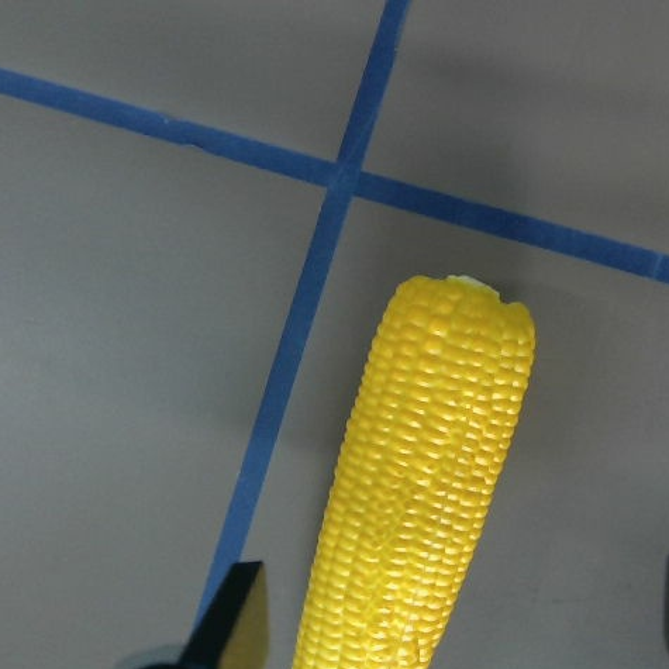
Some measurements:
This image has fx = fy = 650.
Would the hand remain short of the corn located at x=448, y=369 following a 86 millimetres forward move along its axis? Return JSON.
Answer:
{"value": false}
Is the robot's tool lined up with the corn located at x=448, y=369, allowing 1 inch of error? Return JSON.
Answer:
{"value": false}
